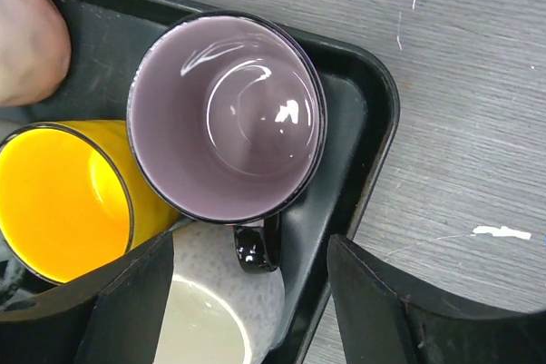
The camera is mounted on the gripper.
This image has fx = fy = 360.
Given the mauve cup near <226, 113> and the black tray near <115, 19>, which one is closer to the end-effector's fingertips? mauve cup
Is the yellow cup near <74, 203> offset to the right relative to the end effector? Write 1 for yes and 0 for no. 0
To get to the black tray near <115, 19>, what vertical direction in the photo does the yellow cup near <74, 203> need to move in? up
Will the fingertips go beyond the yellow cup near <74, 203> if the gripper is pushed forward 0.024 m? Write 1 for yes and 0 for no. 0
